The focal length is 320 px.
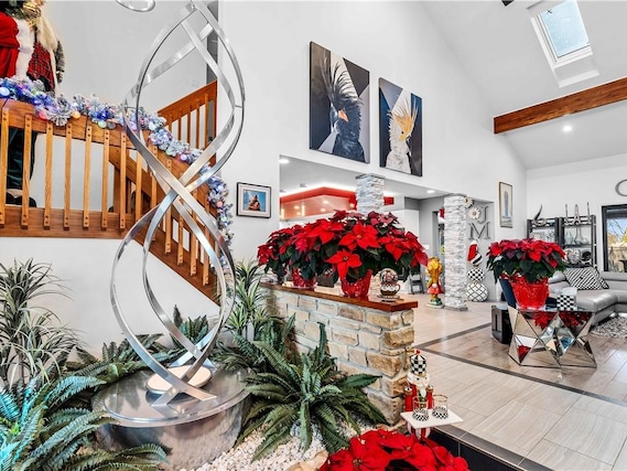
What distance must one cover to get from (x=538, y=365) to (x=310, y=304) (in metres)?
2.21

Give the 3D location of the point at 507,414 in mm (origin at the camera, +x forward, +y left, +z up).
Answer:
(2029, -1241, -1143)

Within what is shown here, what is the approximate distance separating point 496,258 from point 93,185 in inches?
170

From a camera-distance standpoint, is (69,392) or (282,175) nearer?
(69,392)

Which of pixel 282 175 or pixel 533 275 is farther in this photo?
pixel 282 175

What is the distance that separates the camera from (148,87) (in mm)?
4383

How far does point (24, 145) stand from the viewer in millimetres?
2085

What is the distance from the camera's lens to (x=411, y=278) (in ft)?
25.6

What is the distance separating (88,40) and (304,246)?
13.9 ft

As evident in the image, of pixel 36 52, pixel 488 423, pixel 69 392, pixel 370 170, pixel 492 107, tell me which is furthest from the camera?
pixel 492 107

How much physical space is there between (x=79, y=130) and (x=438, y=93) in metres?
5.61

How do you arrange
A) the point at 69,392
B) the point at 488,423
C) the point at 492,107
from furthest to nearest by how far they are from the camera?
1. the point at 492,107
2. the point at 488,423
3. the point at 69,392

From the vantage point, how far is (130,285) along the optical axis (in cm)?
244

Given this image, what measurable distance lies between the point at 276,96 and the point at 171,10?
2.50 m

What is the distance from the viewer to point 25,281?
73.5 inches

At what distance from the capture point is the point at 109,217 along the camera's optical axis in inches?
94.6

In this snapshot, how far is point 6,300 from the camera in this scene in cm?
181

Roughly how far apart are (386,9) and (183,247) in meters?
4.77

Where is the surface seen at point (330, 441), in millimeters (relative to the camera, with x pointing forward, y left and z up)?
(1576, -82, -1024)

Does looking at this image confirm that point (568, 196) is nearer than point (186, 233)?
No

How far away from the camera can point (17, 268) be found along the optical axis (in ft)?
6.41

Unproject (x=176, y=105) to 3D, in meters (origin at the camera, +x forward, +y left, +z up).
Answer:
(3.76, 1.62, 1.54)

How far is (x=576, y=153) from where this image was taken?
7.06 meters
